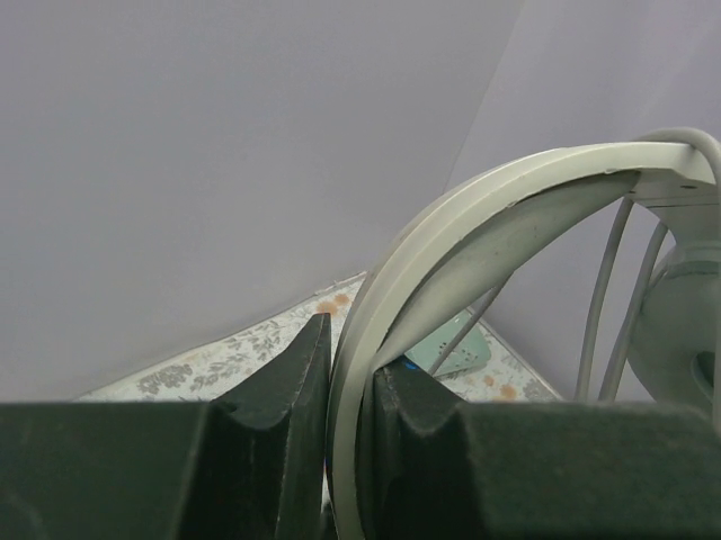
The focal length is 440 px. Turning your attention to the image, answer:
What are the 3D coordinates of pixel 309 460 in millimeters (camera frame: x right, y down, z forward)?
(-8, 34, 79)

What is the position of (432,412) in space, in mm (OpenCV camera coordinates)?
(13, 23, 73)

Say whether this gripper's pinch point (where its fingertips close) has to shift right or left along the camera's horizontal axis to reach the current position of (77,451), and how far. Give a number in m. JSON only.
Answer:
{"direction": "left", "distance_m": 0.018}

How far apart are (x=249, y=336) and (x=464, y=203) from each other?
706mm

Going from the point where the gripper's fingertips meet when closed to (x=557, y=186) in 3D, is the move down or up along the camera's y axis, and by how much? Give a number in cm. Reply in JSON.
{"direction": "up", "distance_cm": 4.0}

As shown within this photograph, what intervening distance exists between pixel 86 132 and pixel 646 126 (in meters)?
0.69

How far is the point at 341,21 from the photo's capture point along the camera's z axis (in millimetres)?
528

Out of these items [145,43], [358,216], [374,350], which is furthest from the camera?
[358,216]

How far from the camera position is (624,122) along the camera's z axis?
2.022 feet

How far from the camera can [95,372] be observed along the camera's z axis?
2.155 feet

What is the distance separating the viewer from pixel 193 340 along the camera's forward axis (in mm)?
741

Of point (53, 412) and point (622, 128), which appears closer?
point (53, 412)

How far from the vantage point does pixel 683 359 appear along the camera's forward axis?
0.16m

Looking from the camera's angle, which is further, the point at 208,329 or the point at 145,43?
the point at 208,329

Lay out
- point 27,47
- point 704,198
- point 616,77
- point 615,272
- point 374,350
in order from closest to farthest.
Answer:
point 374,350 < point 704,198 < point 27,47 < point 616,77 < point 615,272

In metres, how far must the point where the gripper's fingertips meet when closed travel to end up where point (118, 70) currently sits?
0.41

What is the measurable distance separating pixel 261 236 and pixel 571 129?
0.51m

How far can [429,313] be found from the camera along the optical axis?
0.373 feet

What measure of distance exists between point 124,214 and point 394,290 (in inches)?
19.75

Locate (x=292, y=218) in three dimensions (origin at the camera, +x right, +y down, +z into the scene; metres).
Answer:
(-0.094, -0.087, 0.699)

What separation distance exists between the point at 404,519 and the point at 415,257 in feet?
0.20

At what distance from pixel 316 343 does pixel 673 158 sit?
10.2 centimetres

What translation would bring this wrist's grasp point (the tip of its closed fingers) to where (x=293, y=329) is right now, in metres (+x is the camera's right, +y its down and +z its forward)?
(-0.104, 0.081, 0.651)

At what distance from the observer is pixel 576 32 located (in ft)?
2.07

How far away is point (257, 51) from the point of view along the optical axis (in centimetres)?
48.8

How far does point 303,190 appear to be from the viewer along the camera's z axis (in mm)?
674

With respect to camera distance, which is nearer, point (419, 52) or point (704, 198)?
point (704, 198)
